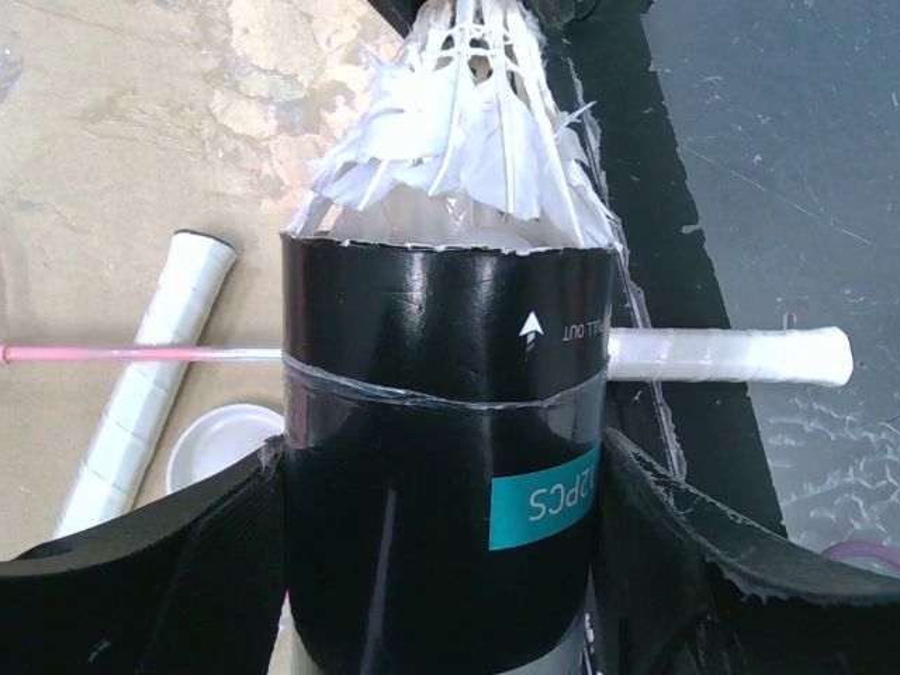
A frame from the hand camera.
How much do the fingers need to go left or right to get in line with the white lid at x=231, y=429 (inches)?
4.7 in to the left

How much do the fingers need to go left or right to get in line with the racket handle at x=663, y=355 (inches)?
3.6 in to the right

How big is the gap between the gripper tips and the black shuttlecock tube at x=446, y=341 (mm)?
Approximately 61 mm

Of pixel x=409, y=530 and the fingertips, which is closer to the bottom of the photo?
Pixel x=409, y=530

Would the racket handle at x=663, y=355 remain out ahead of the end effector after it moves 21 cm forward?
No

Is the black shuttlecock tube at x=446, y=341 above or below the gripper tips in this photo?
Above

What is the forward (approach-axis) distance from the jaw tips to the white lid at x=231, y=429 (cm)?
Approximately 8.7 cm

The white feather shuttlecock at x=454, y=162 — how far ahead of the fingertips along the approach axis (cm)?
Approximately 0.9 cm

